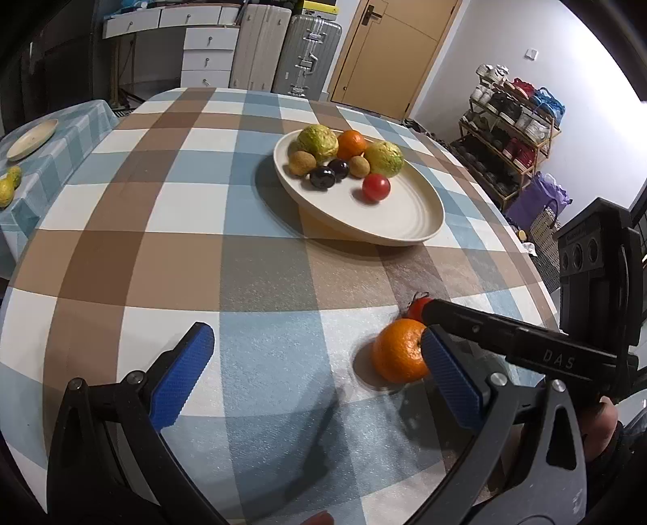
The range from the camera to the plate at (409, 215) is 26.5 centimeters.
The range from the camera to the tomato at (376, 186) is 24.1 centimeters.
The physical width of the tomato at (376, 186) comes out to 2.9 centimeters.
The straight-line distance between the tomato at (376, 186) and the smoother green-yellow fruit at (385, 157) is 5.4 centimeters.
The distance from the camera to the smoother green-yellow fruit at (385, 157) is 26.7 centimeters.
